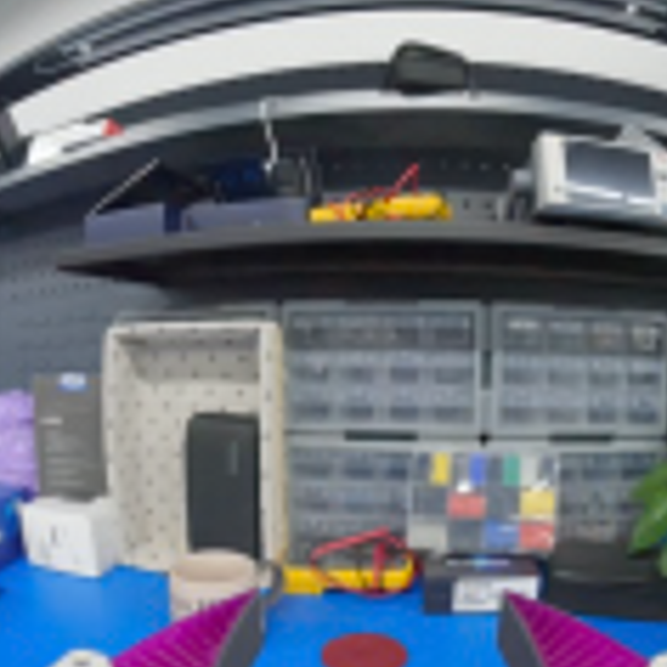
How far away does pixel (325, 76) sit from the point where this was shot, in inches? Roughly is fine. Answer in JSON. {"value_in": 35}
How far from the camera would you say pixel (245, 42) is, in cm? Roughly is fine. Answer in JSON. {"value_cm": 90}
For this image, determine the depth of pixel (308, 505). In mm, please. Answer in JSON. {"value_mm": 678}
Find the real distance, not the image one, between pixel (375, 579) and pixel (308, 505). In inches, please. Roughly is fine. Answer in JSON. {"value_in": 7}
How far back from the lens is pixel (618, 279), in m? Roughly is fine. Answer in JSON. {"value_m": 0.73}
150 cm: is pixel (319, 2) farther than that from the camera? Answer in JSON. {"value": false}
